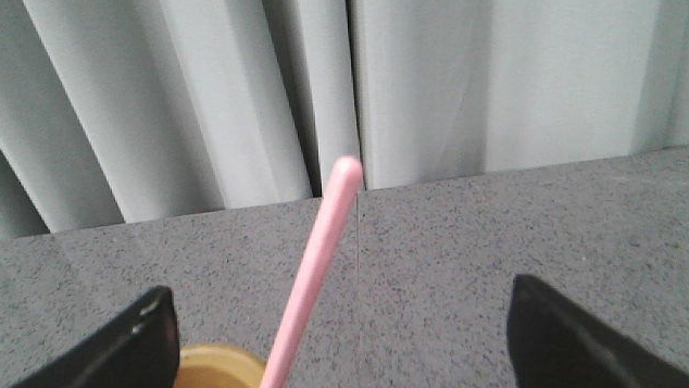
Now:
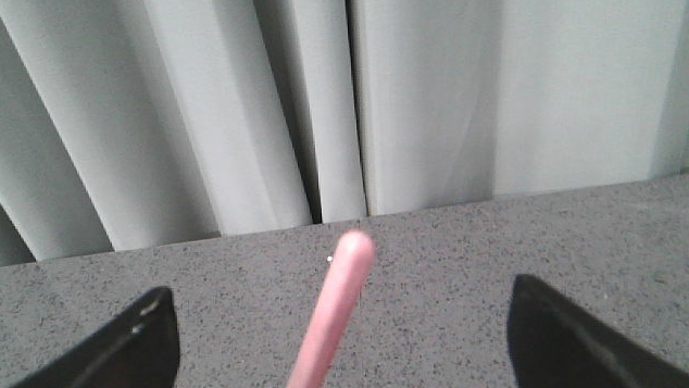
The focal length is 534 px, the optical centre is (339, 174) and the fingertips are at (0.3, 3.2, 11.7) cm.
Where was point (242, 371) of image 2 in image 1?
[248, 326]
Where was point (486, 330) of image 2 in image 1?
[472, 289]
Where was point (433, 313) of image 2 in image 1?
[424, 274]
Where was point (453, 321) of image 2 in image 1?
[442, 281]
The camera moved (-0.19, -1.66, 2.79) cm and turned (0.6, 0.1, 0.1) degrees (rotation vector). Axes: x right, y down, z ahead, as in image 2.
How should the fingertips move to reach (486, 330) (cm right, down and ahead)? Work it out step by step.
Match in image 1: (472, 289)
Lens distortion: small
Corrected for the turn = (472, 289) rotated by (-0.6, -0.1, -0.1) degrees = (472, 295)
Parallax in y = 295 - 330 = -35 px
Pixels from centre = 295 - 174 = 121 px
Depth = (focal length · move down - pixels from centre · move ahead) / parallax = (534 · (-1.66) - 121 · 2.79) / (-35) = (-886.44 - 337.59) / (-35) = -1224.03 / (-35) = 35.0 cm
Right of the camera = (x - centre x) · depth / focal length = (486 - 339) · 35.0 / 534 = 9.6 cm
Down from the camera = (y - centre y) · depth / focal length = (330 - 174) · 35.0 / 534 = 10.2 cm
Offset = (right, down, depth) - fingertips = (9.6, 10.2, 35.0) - (0.3, 3.2, 11.7) = (9.3, 7.0, 23.3) cm
Between the fingers? no
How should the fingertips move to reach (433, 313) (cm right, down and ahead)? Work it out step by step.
Match in image 1: (424, 274)
Lens distortion: small
Corrected for the turn = (424, 274) rotated by (-0.6, -0.1, -0.1) degrees = (423, 280)
Parallax in y = 280 - 313 = -33 px
Pixels from centre = 280 - 174 = 106 px
Depth = (focal length · move down - pixels from centre · move ahead) / parallax = (534 · (-1.66) - 106 · 2.79) / (-33) = (-886.44 - 295.74) / (-33) = -1182.18 / (-33) = 35.8 cm
Right of the camera = (x - centre x) · depth / focal length = (433 - 339) · 35.8 / 534 = 6.3 cm
Down from the camera = (y - centre y) · depth / focal length = (313 - 174) · 35.8 / 534 = 9.3 cm
Offset = (right, down, depth) - fingertips = (6.3, 9.3, 35.8) - (0.3, 3.2, 11.7) = (6.0, 6.1, 24.1) cm
Between the fingers? no
